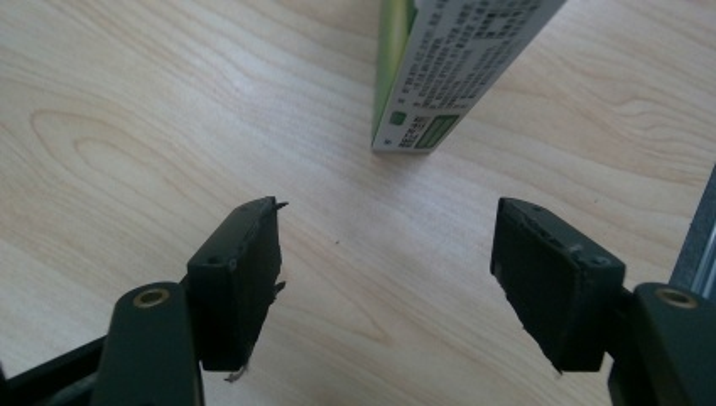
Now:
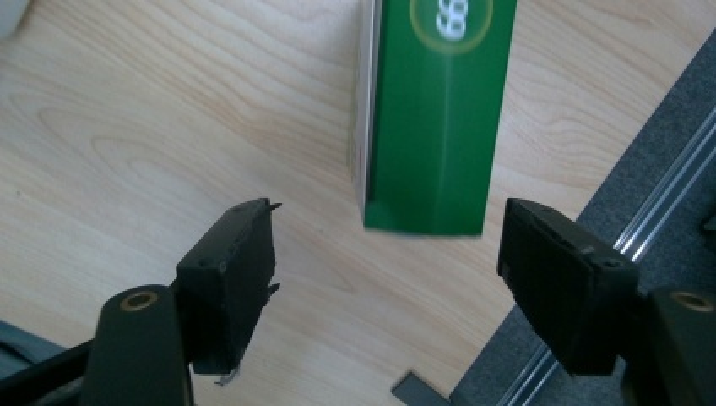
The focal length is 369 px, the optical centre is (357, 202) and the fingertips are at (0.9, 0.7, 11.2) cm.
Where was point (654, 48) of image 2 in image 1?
out of view
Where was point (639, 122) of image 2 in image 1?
out of view
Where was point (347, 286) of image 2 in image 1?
[374, 330]
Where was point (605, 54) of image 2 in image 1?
[665, 29]
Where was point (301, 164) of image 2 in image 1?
[313, 151]
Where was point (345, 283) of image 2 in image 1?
[372, 324]
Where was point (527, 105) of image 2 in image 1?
[590, 83]
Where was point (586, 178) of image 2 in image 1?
[686, 171]
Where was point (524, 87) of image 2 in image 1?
[580, 62]
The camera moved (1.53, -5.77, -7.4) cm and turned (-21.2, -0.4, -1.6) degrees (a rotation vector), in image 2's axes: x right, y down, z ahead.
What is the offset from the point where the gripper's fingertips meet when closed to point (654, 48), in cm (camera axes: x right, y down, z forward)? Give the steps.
Same point in image 1: out of view, so can't triangulate
Estimated depth ≈ 21.8 cm
Right of the camera ≈ 17.8 cm
Down from the camera ≈ -9.2 cm
Offset = (right, down, depth) − fingertips = (17.8, -9.2, 21.8) − (0.9, 0.7, 11.2) = (16.9, -9.9, 10.6) cm
Would the fingertips close on that exact spot? no
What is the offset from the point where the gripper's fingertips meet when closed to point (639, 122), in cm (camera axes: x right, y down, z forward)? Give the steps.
Same point in image 1: out of view, so can't triangulate
Estimated depth ≈ 22.7 cm
Right of the camera ≈ 17.6 cm
Down from the camera ≈ -5.0 cm
Offset = (right, down, depth) − fingertips = (17.6, -5.0, 22.7) − (0.9, 0.7, 11.2) = (16.7, -5.7, 11.5) cm
Would the fingertips close on that exact spot? no
